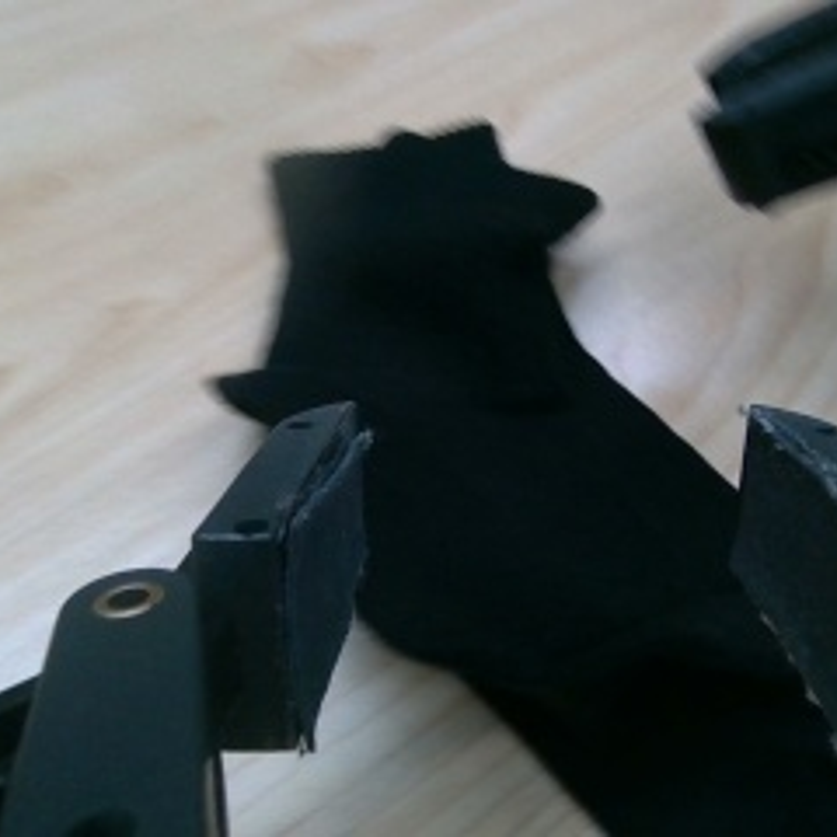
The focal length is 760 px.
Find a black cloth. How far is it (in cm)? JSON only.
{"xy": [552, 584], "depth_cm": 17.0}
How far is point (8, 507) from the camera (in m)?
0.176
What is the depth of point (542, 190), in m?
0.225
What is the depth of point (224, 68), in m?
0.272
